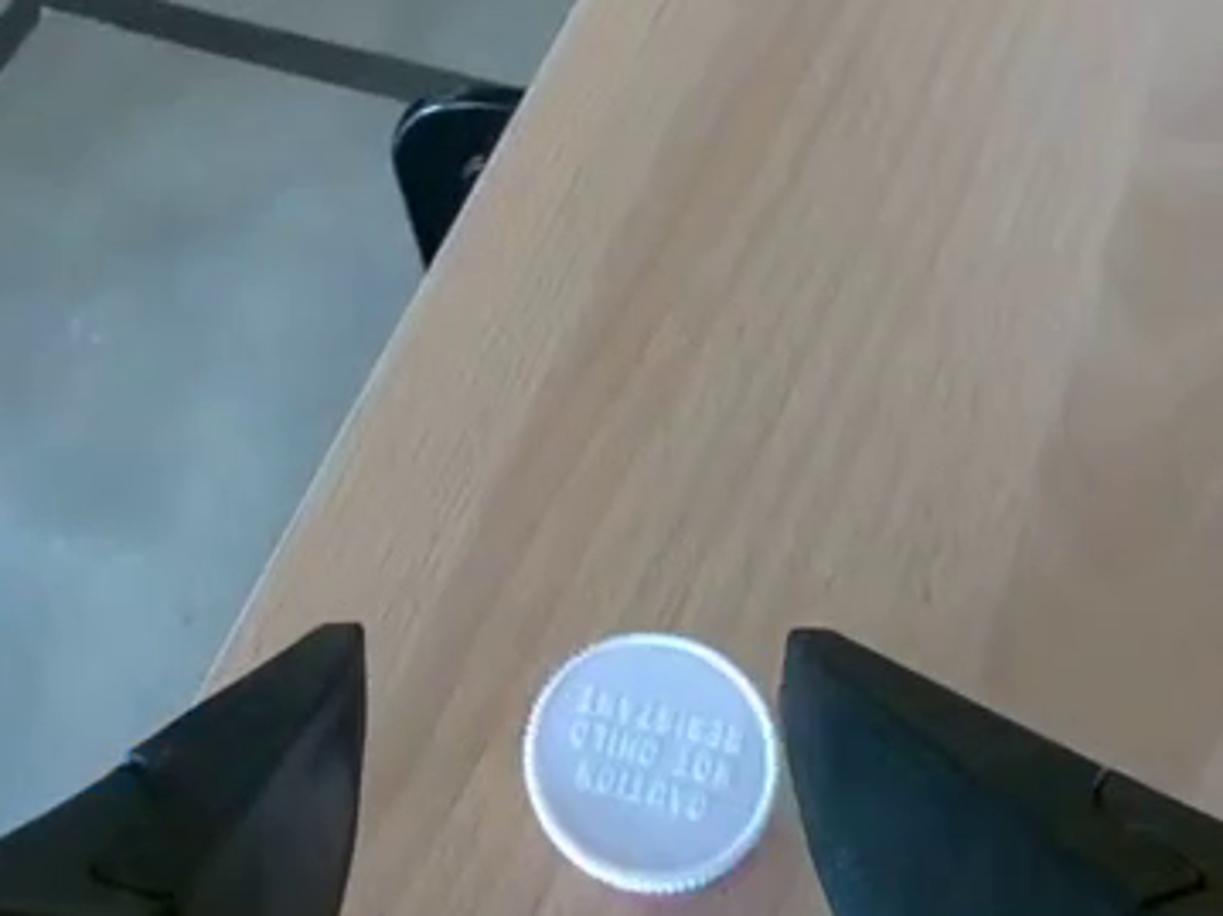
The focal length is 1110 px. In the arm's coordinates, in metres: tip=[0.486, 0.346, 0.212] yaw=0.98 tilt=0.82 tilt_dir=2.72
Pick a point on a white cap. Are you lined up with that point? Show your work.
White cap: at (648, 733)
Spot straight below the gripper: (603, 701)
Offset right in the image ~ 0.004 m
Offset up in the image ~ -0.003 m
Image right, in the arm's axes = (cos(yaw), sin(yaw)) = (cos(0.98), sin(0.98)) = (0.557, 0.830)
Image up, in the arm's axes = (-sin(yaw), cos(yaw)) = (-0.830, 0.557)
Move = offset right * image right + offset up * image up = 0.004 * (0.557, 0.830) + (-0.003) * (-0.830, 0.557) = (0.005, 0.002) m
Goal = tip + move = (0.486, 0.346) + (0.005, 0.002) = (0.491, 0.348) m
Length of the move = sqrt(0.005**2 + 0.002**2) = 0.005 m
Lined up (within 0.02 m)? 0.005 < 0.02, so yes
